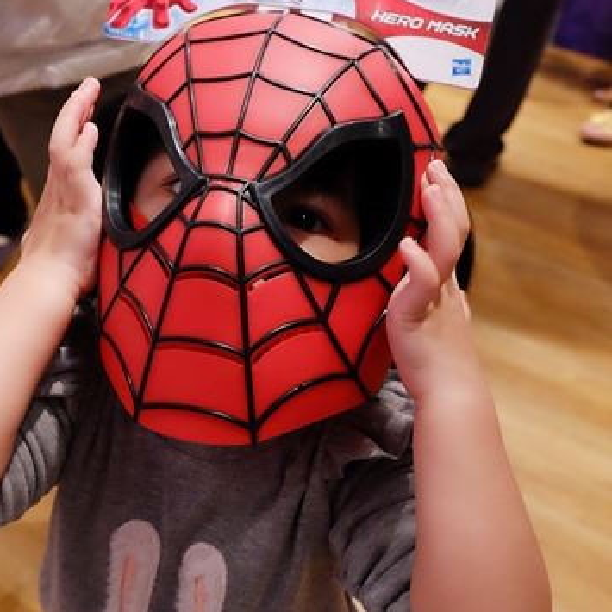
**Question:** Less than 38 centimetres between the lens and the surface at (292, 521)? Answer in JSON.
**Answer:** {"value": false}

